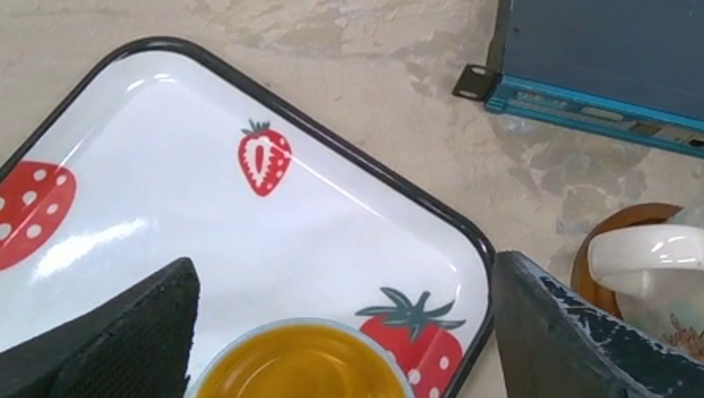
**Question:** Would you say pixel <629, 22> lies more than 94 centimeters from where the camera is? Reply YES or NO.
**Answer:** NO

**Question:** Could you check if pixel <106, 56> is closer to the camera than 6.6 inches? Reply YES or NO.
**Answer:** NO

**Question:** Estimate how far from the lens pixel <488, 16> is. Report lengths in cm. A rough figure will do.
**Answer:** About 43 centimeters.

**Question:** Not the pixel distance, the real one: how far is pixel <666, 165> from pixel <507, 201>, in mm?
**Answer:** Approximately 108 millimeters.

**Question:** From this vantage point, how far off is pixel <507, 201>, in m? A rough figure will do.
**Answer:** About 0.40 meters from the camera.

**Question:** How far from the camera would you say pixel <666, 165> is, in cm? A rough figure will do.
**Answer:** Maybe 42 centimeters.

